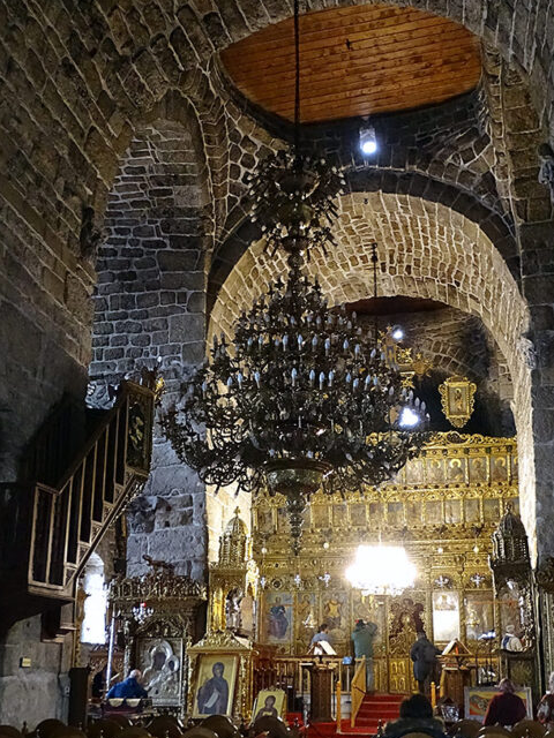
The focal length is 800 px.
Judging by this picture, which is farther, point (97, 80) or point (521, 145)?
point (521, 145)

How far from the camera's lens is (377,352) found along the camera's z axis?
817cm

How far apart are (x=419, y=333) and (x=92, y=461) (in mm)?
13833

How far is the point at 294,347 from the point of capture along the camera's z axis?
7818mm

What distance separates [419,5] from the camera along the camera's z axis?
8.69 metres

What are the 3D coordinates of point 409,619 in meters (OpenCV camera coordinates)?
(2.78, 5.28, 16.40)

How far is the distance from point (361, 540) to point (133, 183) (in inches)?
351

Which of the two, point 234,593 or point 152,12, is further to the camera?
point 234,593

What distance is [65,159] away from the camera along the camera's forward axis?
26.3 ft

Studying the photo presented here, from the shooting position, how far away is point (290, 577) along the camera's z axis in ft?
55.9

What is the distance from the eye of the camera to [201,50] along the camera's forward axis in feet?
30.7

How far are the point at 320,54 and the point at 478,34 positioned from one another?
408 cm

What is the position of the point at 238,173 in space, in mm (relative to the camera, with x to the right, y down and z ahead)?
(-589, -3019, 12958)

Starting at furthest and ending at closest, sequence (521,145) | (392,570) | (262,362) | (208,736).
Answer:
(392,570)
(521,145)
(262,362)
(208,736)

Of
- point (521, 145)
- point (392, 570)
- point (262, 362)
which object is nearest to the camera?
point (262, 362)

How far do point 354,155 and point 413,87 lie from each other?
1316 mm

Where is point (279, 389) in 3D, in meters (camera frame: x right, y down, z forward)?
(0.03, 0.20, 7.79)

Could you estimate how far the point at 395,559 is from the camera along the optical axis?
16.9m

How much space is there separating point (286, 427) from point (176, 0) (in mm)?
4508

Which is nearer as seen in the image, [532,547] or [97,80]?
[97,80]

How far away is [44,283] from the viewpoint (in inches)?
306

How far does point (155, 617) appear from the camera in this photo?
11.6m

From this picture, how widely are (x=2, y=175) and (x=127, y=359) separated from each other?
5.85 m
